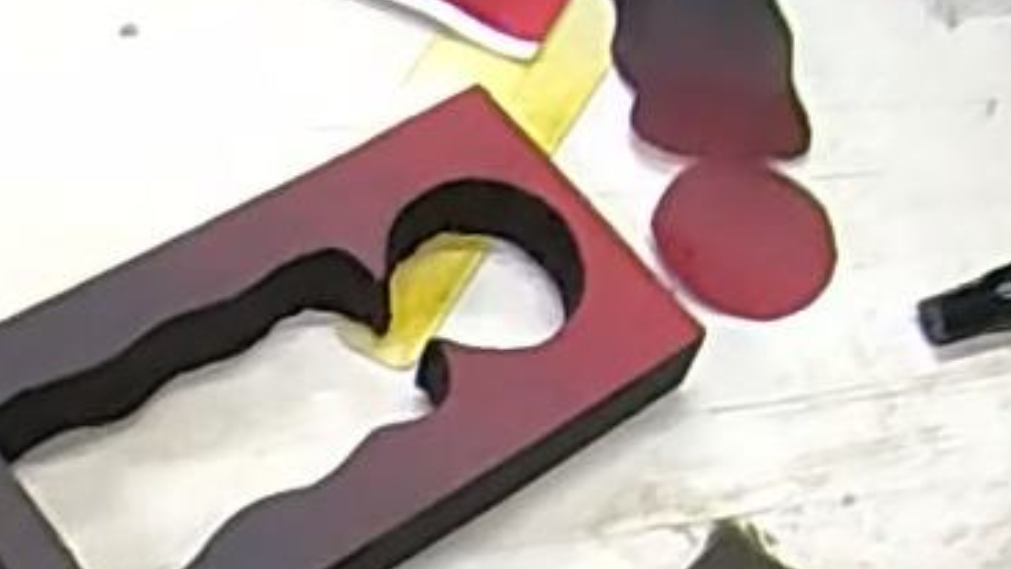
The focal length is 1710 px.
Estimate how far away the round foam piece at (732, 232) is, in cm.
38.9
